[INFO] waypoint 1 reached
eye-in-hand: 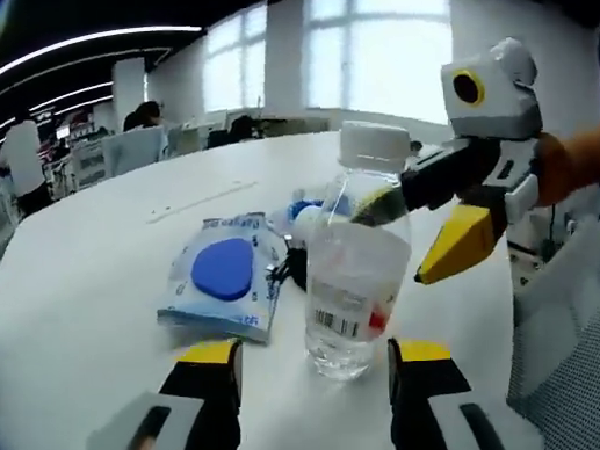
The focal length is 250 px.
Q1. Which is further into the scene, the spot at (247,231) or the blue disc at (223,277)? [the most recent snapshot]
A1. The spot at (247,231)

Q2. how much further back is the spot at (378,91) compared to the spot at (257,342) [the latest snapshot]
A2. 194.0 cm

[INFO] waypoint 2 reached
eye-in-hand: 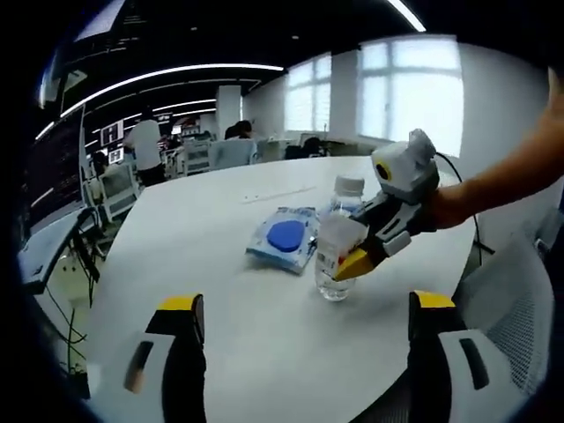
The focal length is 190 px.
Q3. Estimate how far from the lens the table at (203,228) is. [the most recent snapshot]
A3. 43.0 cm

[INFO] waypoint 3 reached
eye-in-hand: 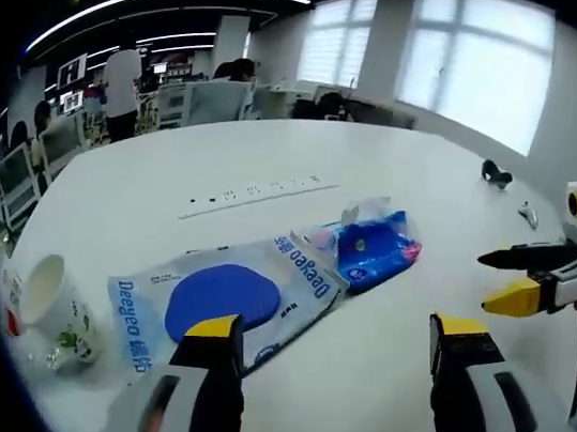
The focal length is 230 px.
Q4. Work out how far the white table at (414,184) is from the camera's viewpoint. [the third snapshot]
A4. 48.1 cm

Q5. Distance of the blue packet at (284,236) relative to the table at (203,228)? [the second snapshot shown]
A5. 21.8 cm

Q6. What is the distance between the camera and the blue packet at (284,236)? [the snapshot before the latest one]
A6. 38.7 cm

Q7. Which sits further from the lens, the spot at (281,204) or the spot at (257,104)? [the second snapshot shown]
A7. The spot at (257,104)

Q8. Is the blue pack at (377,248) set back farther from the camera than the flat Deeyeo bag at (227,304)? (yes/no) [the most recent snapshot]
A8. Yes

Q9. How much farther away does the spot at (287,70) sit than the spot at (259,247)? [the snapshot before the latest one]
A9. 334.6 cm

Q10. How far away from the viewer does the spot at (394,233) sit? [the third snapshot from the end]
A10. 10.5 cm

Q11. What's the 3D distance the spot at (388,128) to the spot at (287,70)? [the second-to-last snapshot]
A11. 328.8 cm

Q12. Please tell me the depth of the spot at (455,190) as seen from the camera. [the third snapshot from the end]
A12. 17.2 cm

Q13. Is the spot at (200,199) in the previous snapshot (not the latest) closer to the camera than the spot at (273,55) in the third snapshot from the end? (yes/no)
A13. Yes

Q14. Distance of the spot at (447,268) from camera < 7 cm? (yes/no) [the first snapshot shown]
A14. No

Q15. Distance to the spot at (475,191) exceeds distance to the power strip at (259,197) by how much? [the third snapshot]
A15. 16.1 cm

